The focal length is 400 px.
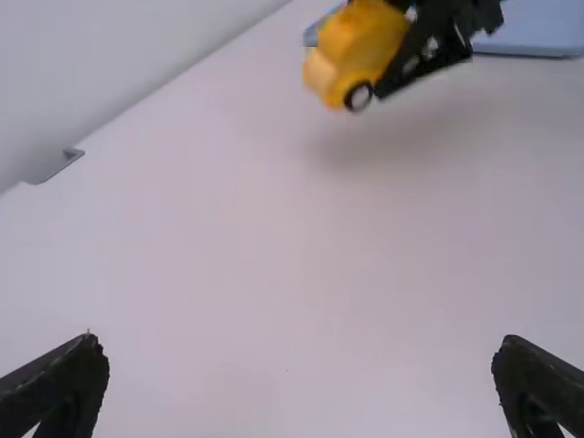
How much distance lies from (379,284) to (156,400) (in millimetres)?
153

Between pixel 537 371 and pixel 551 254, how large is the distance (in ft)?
0.722

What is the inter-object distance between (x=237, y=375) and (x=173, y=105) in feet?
1.295

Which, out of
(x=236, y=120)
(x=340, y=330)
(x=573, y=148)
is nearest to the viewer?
(x=340, y=330)

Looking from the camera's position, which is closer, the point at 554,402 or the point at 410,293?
the point at 554,402

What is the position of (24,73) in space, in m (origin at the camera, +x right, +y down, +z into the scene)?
(-0.296, -0.161, 0.436)

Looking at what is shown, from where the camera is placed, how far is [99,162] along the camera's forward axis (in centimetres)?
43.8

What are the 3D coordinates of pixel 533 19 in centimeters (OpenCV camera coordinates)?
(33.0, -27.2, 53.2)

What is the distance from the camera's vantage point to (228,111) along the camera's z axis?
481 millimetres

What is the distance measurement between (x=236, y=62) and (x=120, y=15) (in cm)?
16.6

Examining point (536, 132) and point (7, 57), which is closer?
point (536, 132)

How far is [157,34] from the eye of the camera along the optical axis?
22.57 inches

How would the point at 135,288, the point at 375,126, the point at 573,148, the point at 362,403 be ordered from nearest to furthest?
the point at 362,403
the point at 135,288
the point at 573,148
the point at 375,126

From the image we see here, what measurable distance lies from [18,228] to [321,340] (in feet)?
1.016

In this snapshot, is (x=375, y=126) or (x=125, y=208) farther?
(x=375, y=126)

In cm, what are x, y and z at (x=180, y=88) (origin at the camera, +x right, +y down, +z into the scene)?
(-15.6, -18.4, 55.7)

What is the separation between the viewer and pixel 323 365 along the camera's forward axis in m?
0.229

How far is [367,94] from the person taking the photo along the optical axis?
0.303 metres

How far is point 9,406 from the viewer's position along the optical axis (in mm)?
66

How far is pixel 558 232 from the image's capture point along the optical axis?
272mm

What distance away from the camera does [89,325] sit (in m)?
0.274

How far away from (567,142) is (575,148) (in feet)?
0.037

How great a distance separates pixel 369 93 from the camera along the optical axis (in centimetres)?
30.3
